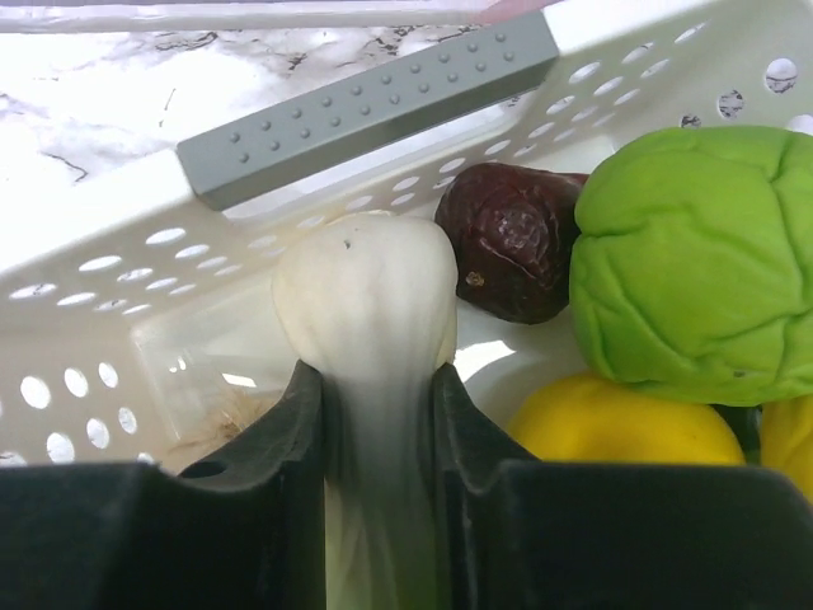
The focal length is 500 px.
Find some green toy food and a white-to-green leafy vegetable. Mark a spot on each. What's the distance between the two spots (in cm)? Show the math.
Green toy food: pixel (692, 263), depth: about 9.5 cm
White-to-green leafy vegetable: pixel (362, 289), depth: about 12.6 cm
Gap in the image plane: about 6.7 cm
Depth gap = 12.6 - 9.5 = 3.1 cm
Straight-line distance = sqrt(gap in the image plane^2 + depth gap^2) = sqrt(6.7^2 + 3.1^2) = 7.4 cm
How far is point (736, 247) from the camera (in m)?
0.091
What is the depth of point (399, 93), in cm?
10.2
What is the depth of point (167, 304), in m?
0.164
